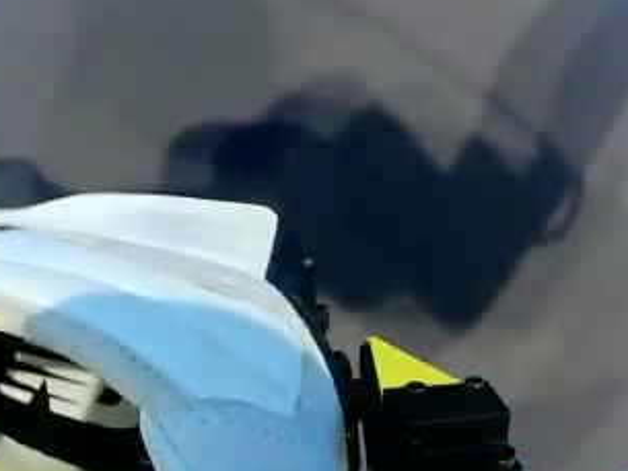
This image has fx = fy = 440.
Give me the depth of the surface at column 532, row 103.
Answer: ~263 mm
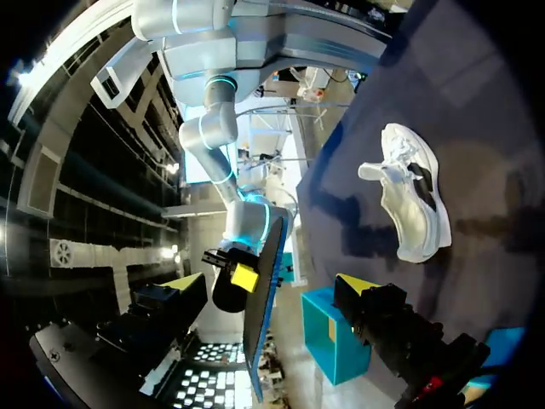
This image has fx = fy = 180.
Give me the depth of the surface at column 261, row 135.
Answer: ~3587 mm
